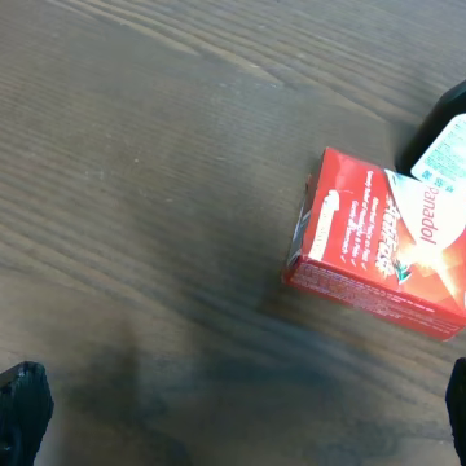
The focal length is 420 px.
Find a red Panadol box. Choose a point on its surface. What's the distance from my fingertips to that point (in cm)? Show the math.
Where the fingertips would meet: at (234, 382), depth: about 9.5 cm
Red Panadol box: at (381, 251), depth: about 19.5 cm
Forward = object depth - fingertip depth = 19.5 - 9.5 = 10.0 cm
Right of the fingertips: about 6.7 cm
Down from the fingertips: about -2.5 cm
Distance = sqrt(forward^2 + right^2 + down^2) = sqrt(10.0^2 + 6.7^2 + (-2.5)^2) = 12.3 cm
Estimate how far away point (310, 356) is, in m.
0.197
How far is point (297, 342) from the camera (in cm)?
19.9
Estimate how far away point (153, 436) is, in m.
0.169
